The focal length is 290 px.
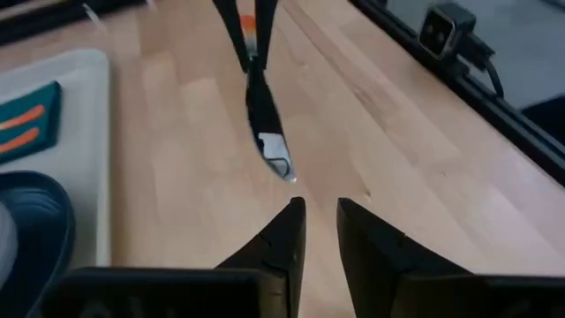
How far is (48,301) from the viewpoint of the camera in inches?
1.47

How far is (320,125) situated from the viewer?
0.316m

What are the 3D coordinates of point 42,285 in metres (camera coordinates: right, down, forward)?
(-0.198, 0.101, 0.232)

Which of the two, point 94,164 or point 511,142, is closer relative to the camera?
point 511,142

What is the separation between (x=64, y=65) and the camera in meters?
0.423

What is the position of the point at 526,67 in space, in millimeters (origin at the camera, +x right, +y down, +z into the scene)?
(279, -110, 328)

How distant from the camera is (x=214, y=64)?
399mm

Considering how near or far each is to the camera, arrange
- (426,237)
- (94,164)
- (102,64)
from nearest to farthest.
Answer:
(426,237) → (94,164) → (102,64)

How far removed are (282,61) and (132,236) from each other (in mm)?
278

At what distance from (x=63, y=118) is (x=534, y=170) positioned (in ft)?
1.727

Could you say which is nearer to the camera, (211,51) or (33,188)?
(33,188)

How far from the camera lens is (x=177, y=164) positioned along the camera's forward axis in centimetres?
30.7

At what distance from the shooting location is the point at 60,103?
1.256 feet

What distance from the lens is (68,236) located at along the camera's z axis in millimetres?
238

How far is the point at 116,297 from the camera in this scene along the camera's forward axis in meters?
0.036

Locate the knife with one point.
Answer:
(266, 132)

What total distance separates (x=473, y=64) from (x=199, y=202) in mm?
333

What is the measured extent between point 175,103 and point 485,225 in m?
0.352
